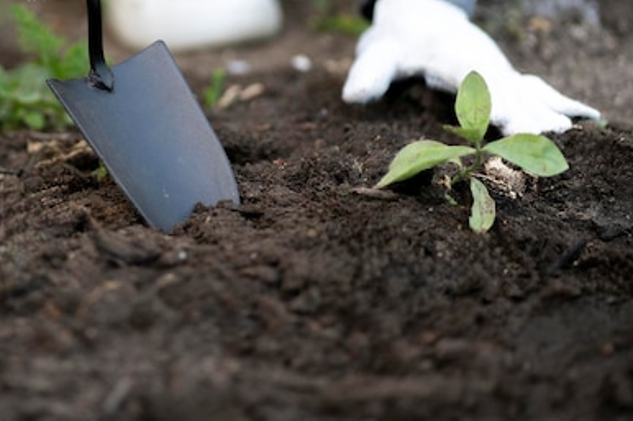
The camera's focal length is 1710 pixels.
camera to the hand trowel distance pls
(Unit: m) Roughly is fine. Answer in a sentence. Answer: The photo places the hand trowel at a depth of 1.04 metres.
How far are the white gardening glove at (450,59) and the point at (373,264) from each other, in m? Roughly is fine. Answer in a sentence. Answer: The estimated distance from the point at (373,264) to the white gardening glove at (450,59) is 0.21 metres.
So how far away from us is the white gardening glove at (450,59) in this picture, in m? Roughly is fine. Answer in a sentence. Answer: The white gardening glove at (450,59) sits 1.09 metres from the camera.
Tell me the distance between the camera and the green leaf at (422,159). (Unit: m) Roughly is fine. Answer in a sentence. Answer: The photo places the green leaf at (422,159) at a depth of 0.96 metres.
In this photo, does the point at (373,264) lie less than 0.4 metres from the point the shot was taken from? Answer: no
